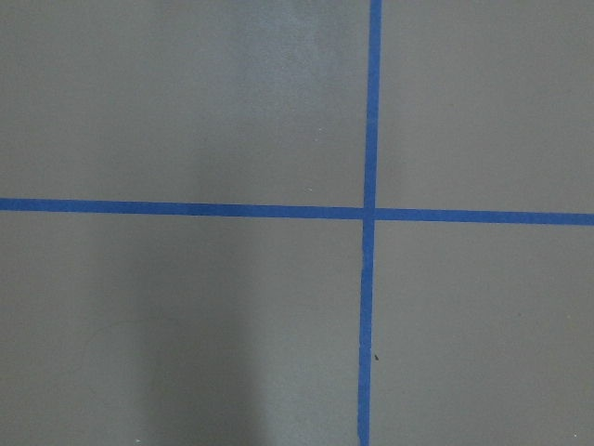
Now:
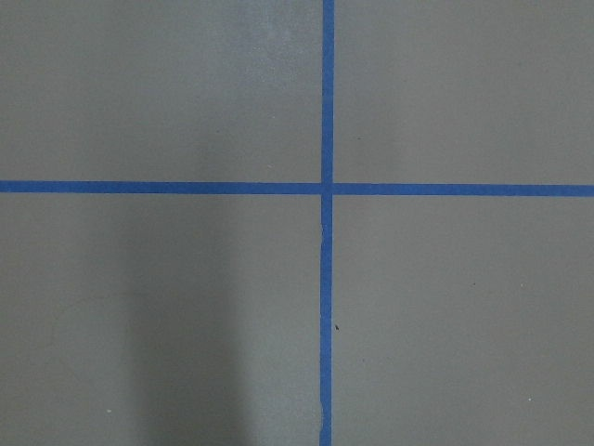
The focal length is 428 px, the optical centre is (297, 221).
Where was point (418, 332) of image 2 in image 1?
[460, 365]
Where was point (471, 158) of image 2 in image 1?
[517, 185]
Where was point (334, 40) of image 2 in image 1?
[379, 62]
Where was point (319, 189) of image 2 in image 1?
[361, 213]
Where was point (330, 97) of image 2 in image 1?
[374, 119]
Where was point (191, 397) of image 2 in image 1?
[224, 427]
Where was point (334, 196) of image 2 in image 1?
[376, 221]
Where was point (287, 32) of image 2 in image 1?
[331, 53]
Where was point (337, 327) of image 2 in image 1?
[376, 357]
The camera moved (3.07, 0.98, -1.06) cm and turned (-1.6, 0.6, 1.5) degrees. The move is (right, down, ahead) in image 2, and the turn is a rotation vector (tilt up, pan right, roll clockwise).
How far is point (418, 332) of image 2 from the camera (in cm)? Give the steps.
Same point in image 1: (460, 365)
Lens distortion: small
With the camera's turn undone = (460, 365) rotated by (1.6, -0.6, -1.5) degrees = (457, 347)
Disparity in x = 457 − 418 = 39 px
Pixels from centre = 457 − 297 = 160 px
Depth = (focal length × move right − pixels from centre × move ahead) ÷ disparity = (428 × 3.07 − 160 × (-1.06)) ÷ 39 = (1313.96 − (-169.6)) ÷ 39 = 1483.56 ÷ 39 = 38.0 cm
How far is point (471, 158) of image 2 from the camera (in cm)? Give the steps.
Same point in image 1: (517, 185)
Lens distortion: small
With the camera's turn undone = (517, 185) rotated by (1.6, -0.6, -1.5) degrees = (511, 167)
Disparity in x = 511 − 471 = 40 px
Pixels from centre = 511 − 297 = 214 px
Depth = (focal length × move right − pixels from centre × move ahead) ÷ disparity = (428 × 3.07 − 214 × (-1.06)) ÷ 40 = (1313.96 − (-226.84)) ÷ 40 = 1540.8 ÷ 40 = 38.5 cm
